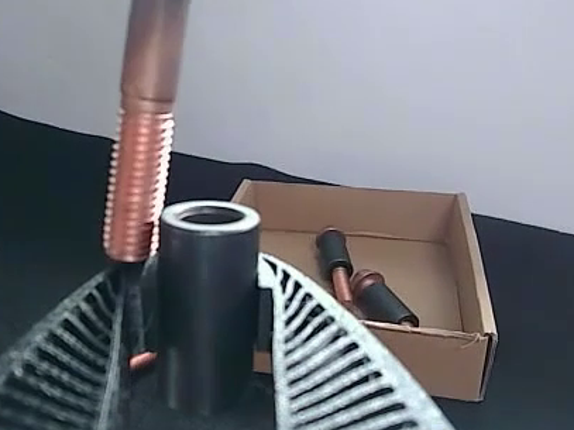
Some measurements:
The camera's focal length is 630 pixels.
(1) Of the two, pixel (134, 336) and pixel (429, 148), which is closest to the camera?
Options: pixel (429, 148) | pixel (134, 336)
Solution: pixel (134, 336)
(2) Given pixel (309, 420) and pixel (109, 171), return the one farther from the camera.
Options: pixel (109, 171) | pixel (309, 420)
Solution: pixel (109, 171)
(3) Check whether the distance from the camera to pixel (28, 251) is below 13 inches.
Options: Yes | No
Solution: No
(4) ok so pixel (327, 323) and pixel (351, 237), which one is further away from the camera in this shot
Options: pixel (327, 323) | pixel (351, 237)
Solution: pixel (351, 237)
